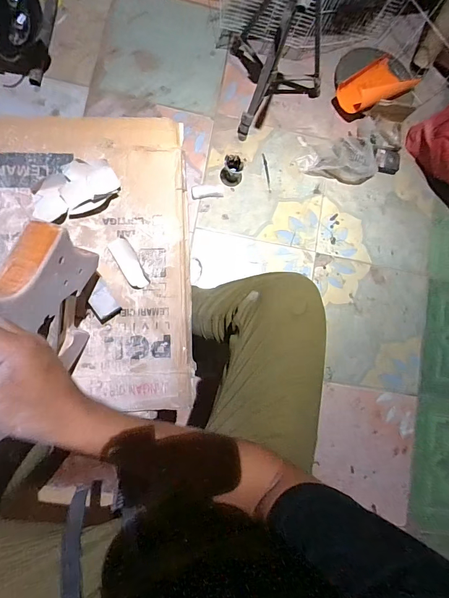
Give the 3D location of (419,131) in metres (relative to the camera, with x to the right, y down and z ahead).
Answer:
(0.648, -0.557, 1.162)

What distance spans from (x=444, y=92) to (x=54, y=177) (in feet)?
4.149

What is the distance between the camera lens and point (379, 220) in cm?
115.4

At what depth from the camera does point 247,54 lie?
3.696 ft

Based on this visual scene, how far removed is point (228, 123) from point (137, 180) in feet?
2.084

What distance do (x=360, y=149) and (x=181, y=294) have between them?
2.712 feet

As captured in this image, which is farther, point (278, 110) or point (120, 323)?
point (278, 110)

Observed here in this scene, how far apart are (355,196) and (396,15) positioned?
61.8cm

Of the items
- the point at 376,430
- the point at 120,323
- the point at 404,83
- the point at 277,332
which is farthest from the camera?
the point at 404,83

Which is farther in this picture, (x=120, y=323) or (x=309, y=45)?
(x=309, y=45)

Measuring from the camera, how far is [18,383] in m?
0.269

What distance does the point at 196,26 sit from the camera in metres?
1.147

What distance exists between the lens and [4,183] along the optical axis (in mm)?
613

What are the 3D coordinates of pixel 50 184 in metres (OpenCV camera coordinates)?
(-0.305, -0.201, 0.612)

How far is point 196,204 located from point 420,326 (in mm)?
840

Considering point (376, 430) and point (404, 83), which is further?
point (404, 83)

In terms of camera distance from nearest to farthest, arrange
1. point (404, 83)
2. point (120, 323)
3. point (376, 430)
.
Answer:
point (120, 323) < point (376, 430) < point (404, 83)

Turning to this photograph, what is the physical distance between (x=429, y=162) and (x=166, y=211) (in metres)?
0.921

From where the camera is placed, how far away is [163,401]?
24.18 inches

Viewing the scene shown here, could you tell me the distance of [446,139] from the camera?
1.019 m

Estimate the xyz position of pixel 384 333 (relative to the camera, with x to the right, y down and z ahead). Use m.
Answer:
(0.515, 0.111, 1.124)

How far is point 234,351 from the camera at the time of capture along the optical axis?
0.532 m

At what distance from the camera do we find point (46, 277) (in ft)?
1.343
